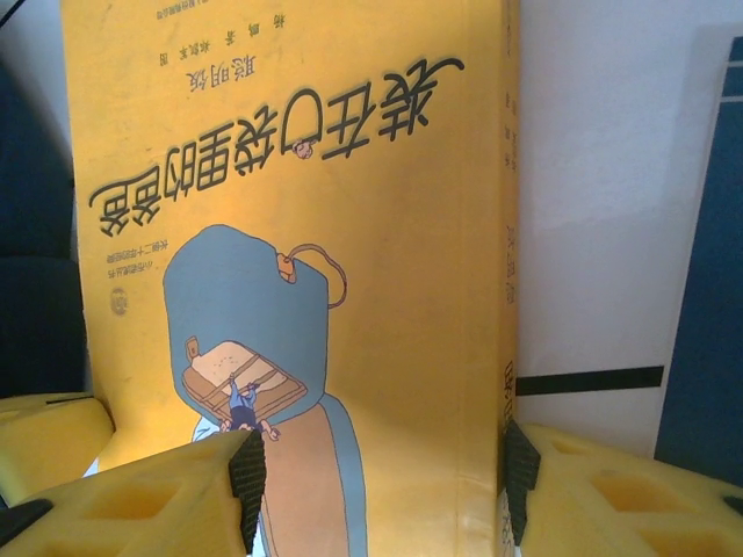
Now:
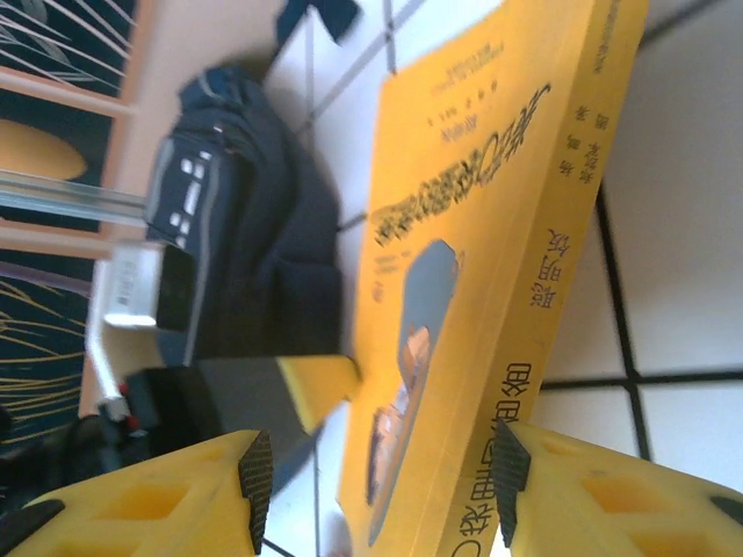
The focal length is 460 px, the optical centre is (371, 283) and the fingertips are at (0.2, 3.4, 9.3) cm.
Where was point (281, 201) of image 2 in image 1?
out of view
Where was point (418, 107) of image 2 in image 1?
[136, 35]
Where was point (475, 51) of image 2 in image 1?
out of view
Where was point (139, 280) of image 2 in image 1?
out of view
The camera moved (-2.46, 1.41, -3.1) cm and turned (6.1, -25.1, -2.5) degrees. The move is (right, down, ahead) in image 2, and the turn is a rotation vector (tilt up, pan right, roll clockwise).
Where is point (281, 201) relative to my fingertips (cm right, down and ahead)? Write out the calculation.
Same point in image 1: out of view, so can't triangulate
Depth by eye: about 29.9 cm
Right of the camera = (x - centre x) * depth / focal length = (281 - 371) * 29.9 / 460 = -5.8 cm
Down from the camera = (y - centre y) * depth / focal length = (201 - 283) * 29.9 / 460 = -5.3 cm
Offset = (right, down, depth) - fingertips = (-5.8, -5.3, 29.9) - (0.2, 3.4, 9.3) = (-6.0, -8.7, 20.6) cm
Between the fingers? no
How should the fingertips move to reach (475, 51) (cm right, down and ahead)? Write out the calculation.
Same point in image 1: out of view, so can't triangulate
Depth by eye: about 15.4 cm
Right of the camera = (x - centre x) * depth / focal length = (475 - 371) * 15.4 / 460 = 3.5 cm
Down from the camera = (y - centre y) * depth / focal length = (51 - 283) * 15.4 / 460 = -7.8 cm
Offset = (right, down, depth) - fingertips = (3.5, -7.8, 15.4) - (0.2, 3.4, 9.3) = (3.3, -11.2, 6.1) cm
Between the fingers? no
